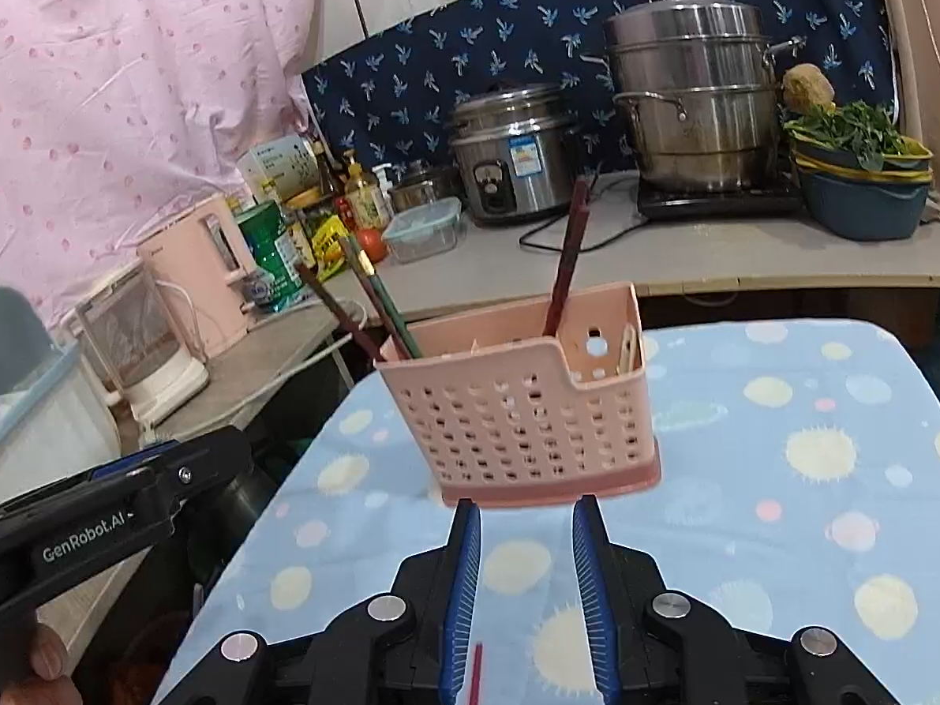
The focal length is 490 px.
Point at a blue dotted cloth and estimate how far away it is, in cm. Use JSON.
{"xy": [822, 492], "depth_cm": 31.1}
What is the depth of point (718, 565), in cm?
29.3
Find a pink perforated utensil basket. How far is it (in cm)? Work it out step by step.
Pixel: (519, 417)
Opposite edges: (409, 427), (645, 383)
Span in pixels = sqrt((645 - 409)^2 + (427 - 383)^2) = 240 px
Real span: about 17.7 cm
Depth = focal length * real span / span in pixels = 490 * 17.7 / 240 = 36.1 cm
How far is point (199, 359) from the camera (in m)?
0.691
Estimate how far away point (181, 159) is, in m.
0.738
